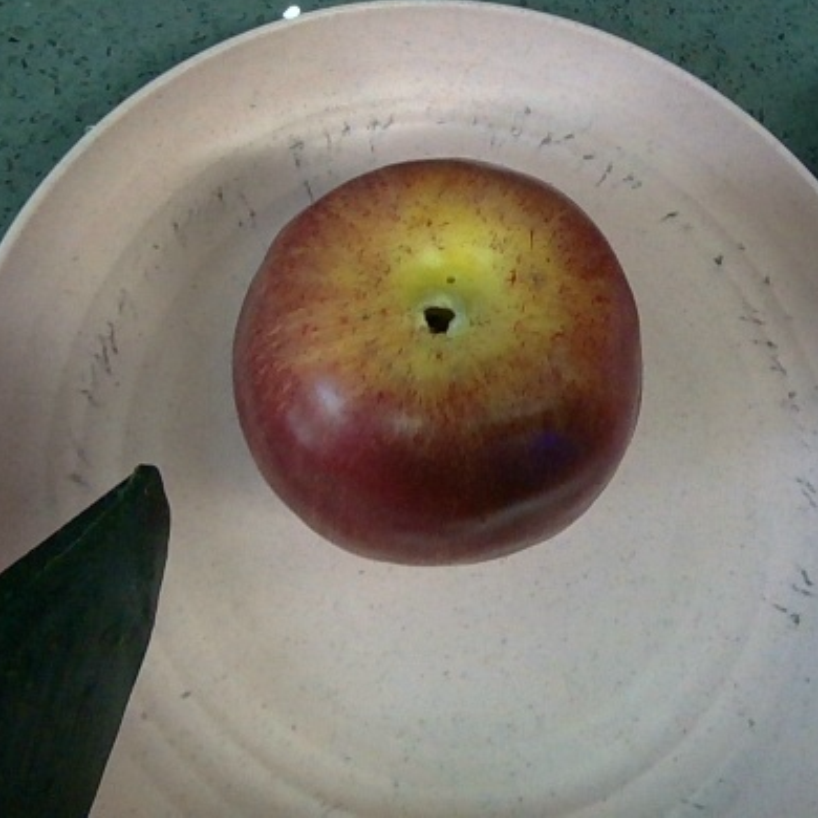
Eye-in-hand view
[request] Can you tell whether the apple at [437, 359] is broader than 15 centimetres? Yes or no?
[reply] No.
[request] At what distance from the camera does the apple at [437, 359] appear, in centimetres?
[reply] 12.9
